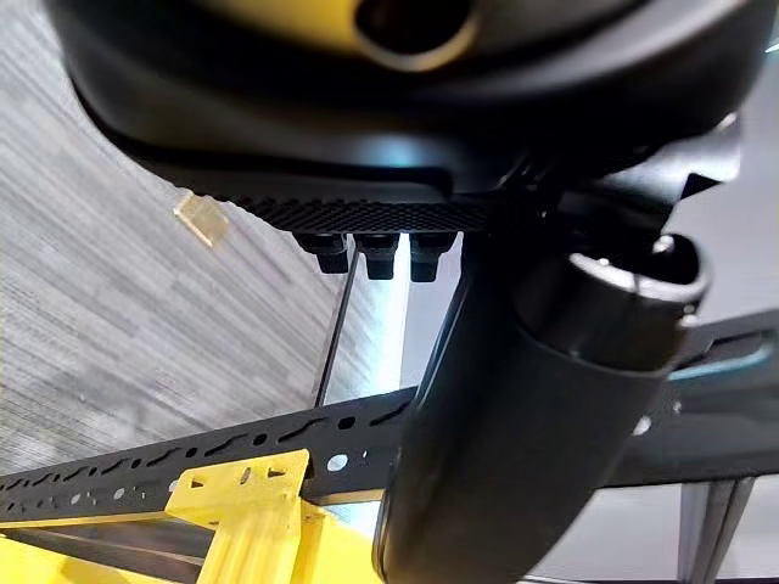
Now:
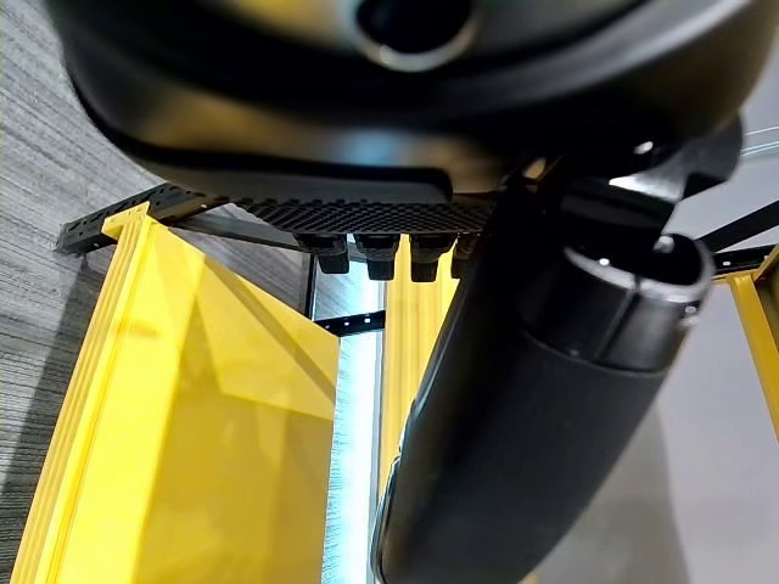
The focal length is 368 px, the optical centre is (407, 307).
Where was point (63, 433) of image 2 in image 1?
out of view
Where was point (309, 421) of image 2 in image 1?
out of view
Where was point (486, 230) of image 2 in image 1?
on the gripper
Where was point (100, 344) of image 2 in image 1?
out of view
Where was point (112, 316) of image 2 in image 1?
out of view
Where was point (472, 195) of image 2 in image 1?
on the gripper
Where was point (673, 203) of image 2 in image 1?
on the gripper
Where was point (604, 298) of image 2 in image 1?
on the gripper
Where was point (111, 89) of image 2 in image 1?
on the gripper
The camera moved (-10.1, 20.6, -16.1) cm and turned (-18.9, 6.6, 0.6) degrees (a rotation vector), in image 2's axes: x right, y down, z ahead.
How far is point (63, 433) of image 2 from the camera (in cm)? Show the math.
In image 1: out of view, so can't triangulate
Depth: about 37.2 cm
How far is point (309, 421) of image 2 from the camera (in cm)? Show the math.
In image 1: out of view, so can't triangulate
Depth: about 68.8 cm
